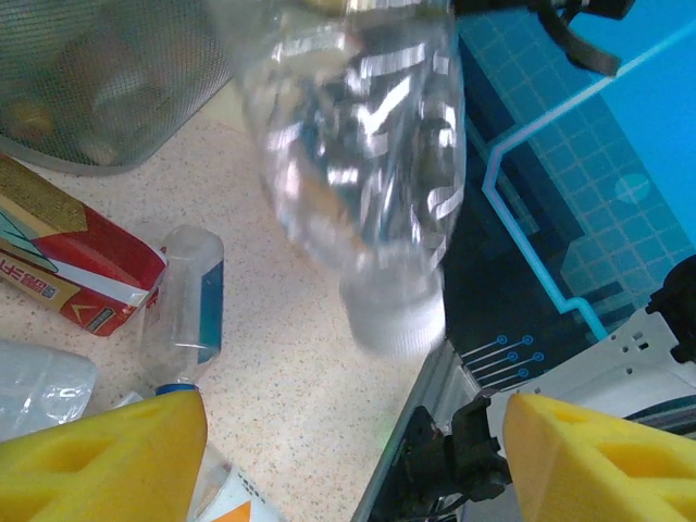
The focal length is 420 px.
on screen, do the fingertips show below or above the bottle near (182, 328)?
Below.
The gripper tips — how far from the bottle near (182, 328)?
Approximately 26.4 cm.
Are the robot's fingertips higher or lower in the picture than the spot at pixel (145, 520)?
Higher.
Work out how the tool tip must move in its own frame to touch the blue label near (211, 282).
Left: 12.2 cm, down: 10.7 cm, forward: 24.3 cm.
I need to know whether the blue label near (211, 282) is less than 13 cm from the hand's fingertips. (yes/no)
No.
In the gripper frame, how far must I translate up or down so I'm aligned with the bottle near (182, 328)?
Down: 12.1 cm.
